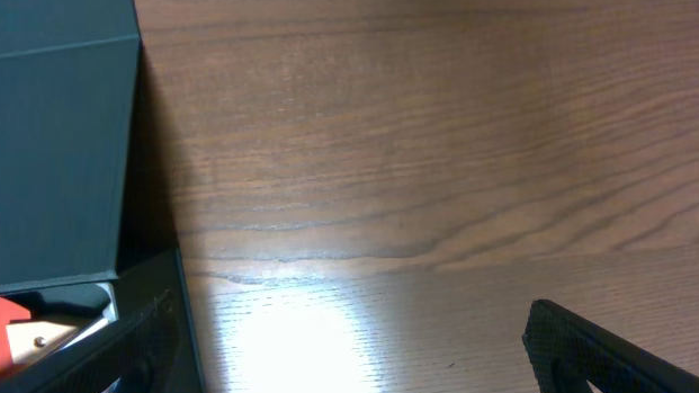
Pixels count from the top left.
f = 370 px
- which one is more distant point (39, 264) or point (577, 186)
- Point (577, 186)
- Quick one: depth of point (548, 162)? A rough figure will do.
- 29 cm
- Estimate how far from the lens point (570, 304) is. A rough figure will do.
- 30 cm
